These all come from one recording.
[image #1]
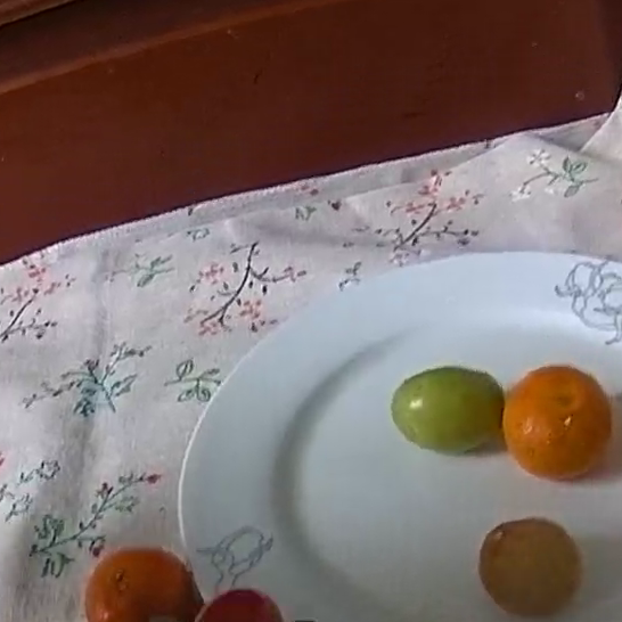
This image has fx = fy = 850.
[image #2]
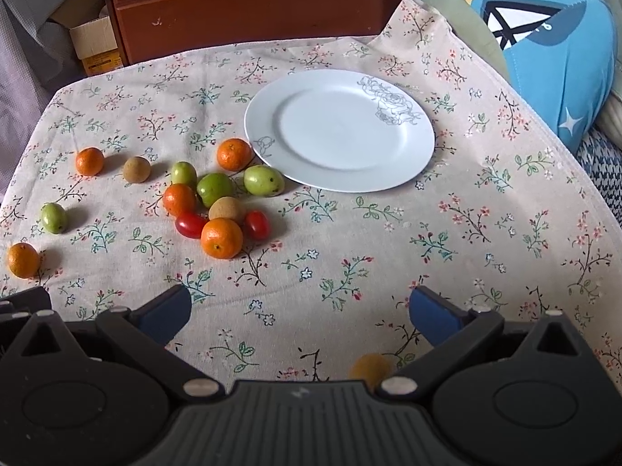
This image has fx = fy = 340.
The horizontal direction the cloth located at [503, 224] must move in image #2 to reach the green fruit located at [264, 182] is left.
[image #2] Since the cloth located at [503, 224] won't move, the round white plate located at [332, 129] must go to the right in the image to meet it.
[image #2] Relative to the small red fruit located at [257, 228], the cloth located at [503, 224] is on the right in the image.
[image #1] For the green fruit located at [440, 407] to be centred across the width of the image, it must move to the left.
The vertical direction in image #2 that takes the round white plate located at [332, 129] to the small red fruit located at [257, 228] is down.
